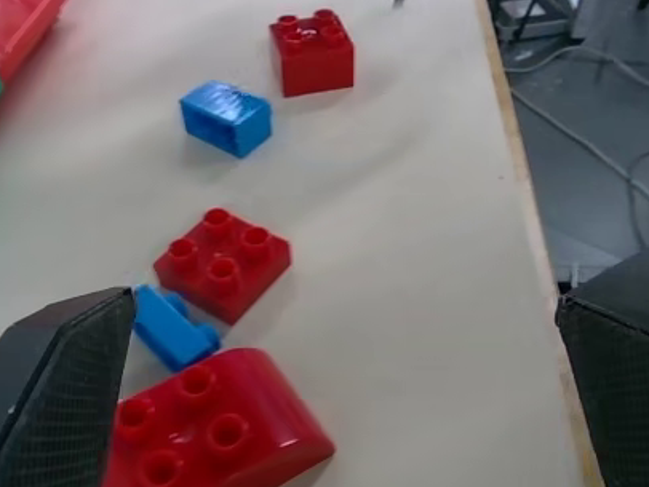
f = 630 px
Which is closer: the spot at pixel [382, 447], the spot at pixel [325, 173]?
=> spot at pixel [382, 447]
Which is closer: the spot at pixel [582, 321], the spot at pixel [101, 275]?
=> spot at pixel [582, 321]
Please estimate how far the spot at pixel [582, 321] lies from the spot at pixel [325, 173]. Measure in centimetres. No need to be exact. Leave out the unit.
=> 15
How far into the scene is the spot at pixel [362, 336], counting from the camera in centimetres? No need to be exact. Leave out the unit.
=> 18
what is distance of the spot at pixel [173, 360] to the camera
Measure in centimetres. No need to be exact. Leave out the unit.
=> 17
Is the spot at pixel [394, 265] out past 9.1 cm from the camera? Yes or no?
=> Yes.
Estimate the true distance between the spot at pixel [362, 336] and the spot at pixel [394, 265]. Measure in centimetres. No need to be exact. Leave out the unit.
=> 3
